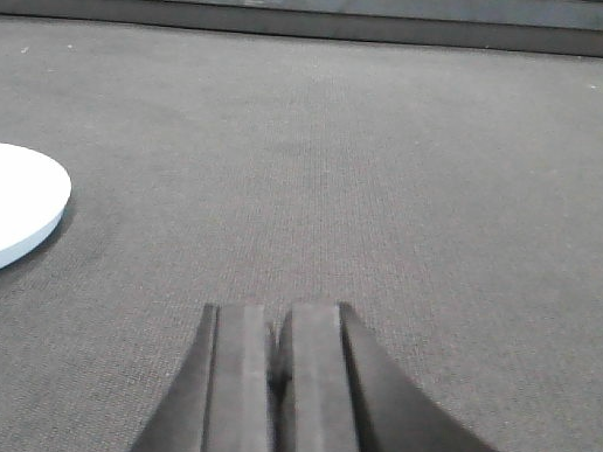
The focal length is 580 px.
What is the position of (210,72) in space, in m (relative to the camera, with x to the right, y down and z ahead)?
(-0.118, -0.200, 0.736)

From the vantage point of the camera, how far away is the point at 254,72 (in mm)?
755

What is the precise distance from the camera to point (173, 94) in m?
0.653

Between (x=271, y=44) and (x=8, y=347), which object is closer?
(x=8, y=347)

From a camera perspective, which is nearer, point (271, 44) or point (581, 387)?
point (581, 387)

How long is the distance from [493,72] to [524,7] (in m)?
0.207

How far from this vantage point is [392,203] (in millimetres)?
471

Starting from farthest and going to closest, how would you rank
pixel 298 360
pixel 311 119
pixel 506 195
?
pixel 311 119 → pixel 506 195 → pixel 298 360

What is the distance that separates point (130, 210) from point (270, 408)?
35.5 cm

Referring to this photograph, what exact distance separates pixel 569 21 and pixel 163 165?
31.69 inches

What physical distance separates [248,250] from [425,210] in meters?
0.158

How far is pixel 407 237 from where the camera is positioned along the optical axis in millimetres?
429

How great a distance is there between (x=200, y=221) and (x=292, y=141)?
18.0 cm

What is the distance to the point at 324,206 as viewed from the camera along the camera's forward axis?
455 mm

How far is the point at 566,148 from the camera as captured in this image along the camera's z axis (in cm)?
60.7

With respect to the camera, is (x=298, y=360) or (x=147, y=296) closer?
(x=298, y=360)

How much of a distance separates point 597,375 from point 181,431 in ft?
0.994

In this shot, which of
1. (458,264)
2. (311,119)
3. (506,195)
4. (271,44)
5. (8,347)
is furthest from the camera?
(271,44)

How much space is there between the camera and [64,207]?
1.362 ft

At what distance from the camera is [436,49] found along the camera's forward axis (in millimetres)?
948

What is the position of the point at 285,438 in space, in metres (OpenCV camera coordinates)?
(-0.002, 0.030, 0.084)

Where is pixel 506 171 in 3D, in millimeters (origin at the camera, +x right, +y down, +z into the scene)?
(191, -52, 549)

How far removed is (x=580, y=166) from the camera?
572 mm
